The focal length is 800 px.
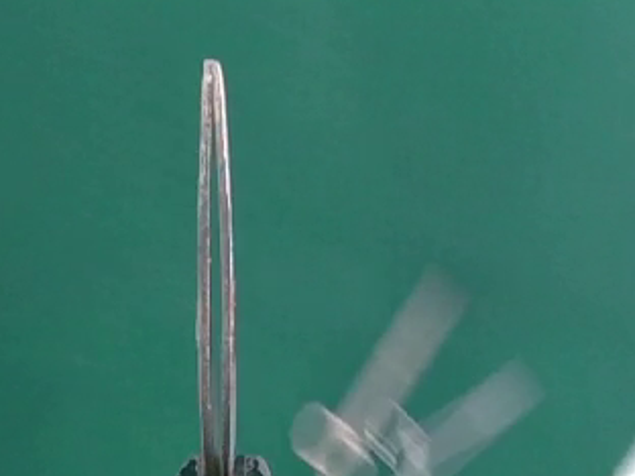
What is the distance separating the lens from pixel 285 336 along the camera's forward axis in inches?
14.04

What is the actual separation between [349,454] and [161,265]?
0.154 meters

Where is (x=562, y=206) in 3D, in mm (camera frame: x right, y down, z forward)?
(154, -19, 515)

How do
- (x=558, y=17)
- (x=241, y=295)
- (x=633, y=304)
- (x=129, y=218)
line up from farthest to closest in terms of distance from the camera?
(x=633, y=304)
(x=558, y=17)
(x=241, y=295)
(x=129, y=218)

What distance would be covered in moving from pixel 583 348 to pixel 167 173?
370 mm

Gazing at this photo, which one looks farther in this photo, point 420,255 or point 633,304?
point 633,304

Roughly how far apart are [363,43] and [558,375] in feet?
0.948

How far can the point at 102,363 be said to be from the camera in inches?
11.43

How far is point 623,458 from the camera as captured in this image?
64.2 cm

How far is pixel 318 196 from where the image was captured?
0.361 m

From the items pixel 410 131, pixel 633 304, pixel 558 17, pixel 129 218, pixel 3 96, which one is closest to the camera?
pixel 3 96

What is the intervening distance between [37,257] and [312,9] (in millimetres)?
159

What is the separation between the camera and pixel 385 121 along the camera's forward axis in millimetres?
387

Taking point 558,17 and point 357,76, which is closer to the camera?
point 357,76

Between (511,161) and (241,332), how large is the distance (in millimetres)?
211

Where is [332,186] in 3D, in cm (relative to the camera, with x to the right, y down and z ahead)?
(0.7, -2.3, 36.7)

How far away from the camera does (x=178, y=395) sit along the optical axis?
0.317 metres

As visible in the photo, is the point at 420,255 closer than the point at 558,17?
Yes

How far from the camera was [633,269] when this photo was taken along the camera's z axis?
600mm

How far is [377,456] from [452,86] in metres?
0.196

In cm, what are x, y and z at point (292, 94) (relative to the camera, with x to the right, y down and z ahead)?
(-1.1, -6.0, 34.4)

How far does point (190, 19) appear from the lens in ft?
1.000

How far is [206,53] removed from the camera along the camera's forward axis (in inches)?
12.24
